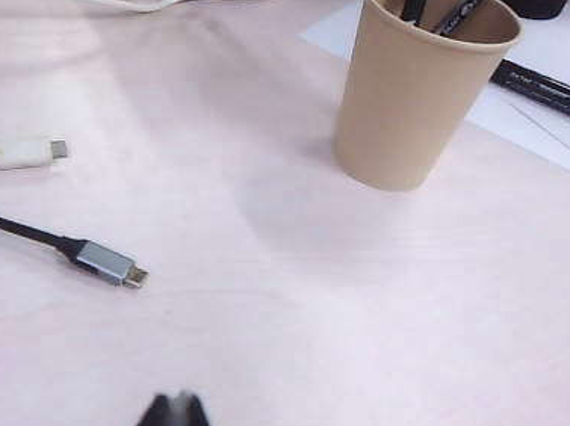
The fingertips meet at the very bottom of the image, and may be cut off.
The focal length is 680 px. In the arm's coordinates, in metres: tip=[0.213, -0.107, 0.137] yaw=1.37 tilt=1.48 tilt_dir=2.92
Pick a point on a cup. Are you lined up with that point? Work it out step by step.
Cup: at (412, 91)
Spot straight below the gripper: below the picture
Error right in the picture ~ 0.094 m
Error up in the picture ~ 0.214 m
Picture right, in the arm's axes = (cos(yaw), sin(yaw)) = (cos(1.37), sin(1.37)) = (0.199, 0.980)
Picture up, in the arm's axes = (-sin(yaw), cos(yaw)) = (-0.980, 0.199)
Move = error right * picture right + error up * picture up = 0.094 * (0.199, 0.980) + 0.214 * (-0.980, 0.199) = (-0.191, 0.135) m
Goal = tip + move = (0.213, -0.107) + (-0.191, 0.135) = (0.022, 0.028) m
Length of the move = sqrt((-0.191)**2 + 0.135**2) = 0.234 m
Lined up (within 0.02 m)? 0.234 >= 0.02, so no
